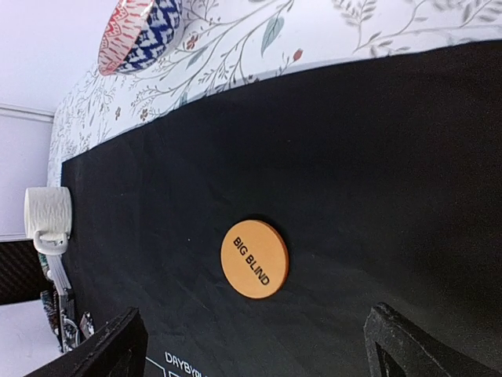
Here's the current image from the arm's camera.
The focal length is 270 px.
> Fingertips to the orange round button at (255, 259): how far? Tell me briefly.
Roughly 2.5 in.
> Left of the end effector or right of it, where's the cream mug at (48, 204)? Tell me briefly.
Left, that's it.
> How far forward must the end effector still travel before its fingertips draw level with the cream mug at (48, 204)? Tell me briefly.
About 10.0 in.
